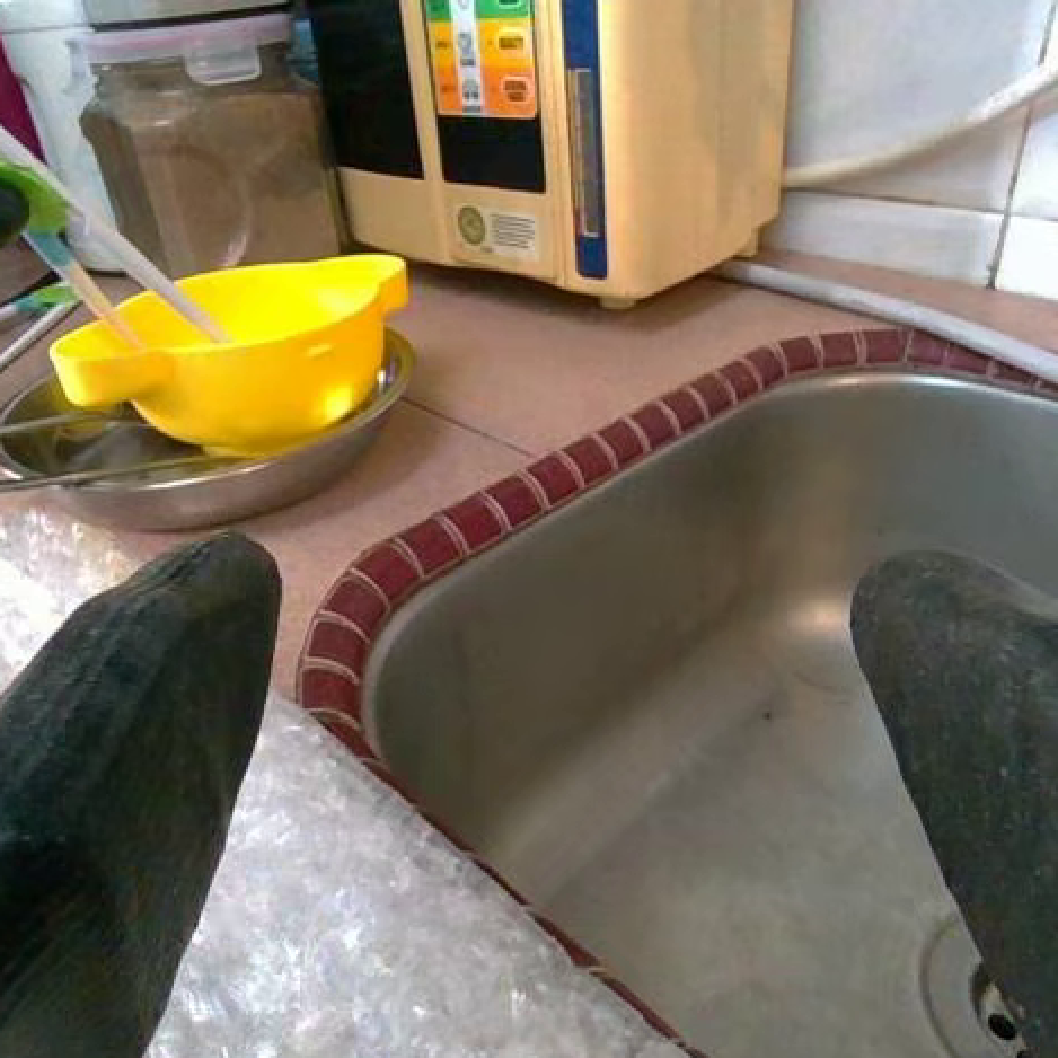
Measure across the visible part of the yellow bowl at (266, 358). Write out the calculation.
True size ≈ 11.2 cm
Endpoints: (62, 381), (383, 345)
Apparent size = √((383 - 62)² + (381 - 345)²) = 323 px
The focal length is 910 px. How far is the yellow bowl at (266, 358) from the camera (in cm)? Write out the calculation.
Distance from the camera = focal length × true size / apparent size = 910 × 11.2 / 323 = 31.6 cm
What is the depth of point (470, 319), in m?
0.471
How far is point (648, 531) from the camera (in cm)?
37.5
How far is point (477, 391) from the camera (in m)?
0.398
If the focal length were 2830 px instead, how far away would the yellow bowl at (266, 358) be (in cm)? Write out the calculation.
Distance from the camera = focal length × true size / apparent size = 2830 × 11.2 / 323 = 98.1 cm
